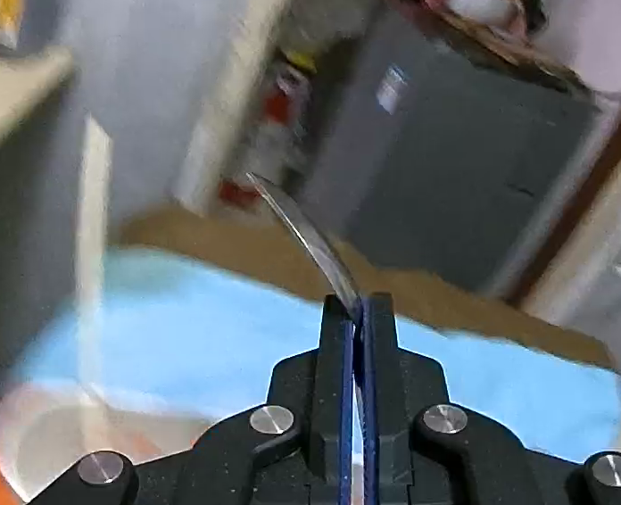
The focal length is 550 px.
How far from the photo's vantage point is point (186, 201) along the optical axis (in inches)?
33.17

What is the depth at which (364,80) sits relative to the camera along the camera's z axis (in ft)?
4.439

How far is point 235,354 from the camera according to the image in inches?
15.16

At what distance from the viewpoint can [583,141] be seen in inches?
48.52

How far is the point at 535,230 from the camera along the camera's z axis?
4.500ft

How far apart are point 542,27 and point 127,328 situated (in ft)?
5.566

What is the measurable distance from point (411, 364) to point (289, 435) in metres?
0.030

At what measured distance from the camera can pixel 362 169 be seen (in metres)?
1.279

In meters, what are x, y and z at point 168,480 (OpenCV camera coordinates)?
(-0.022, 0.035, 0.076)

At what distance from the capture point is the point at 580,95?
1.184 m

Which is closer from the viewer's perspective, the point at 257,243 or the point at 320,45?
the point at 257,243

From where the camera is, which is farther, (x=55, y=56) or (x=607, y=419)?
(x=55, y=56)

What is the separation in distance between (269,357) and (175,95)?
0.474 m

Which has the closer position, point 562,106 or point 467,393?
point 467,393

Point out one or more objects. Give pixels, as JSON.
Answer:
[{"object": "thin metal handle", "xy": [303, 235]}, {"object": "white caddy", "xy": [52, 426]}]

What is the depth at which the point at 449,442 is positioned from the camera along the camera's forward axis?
78 millimetres

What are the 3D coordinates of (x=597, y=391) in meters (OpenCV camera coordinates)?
(0.284, 0.149, 0.489)

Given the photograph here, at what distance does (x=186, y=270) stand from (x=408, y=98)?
83.9cm
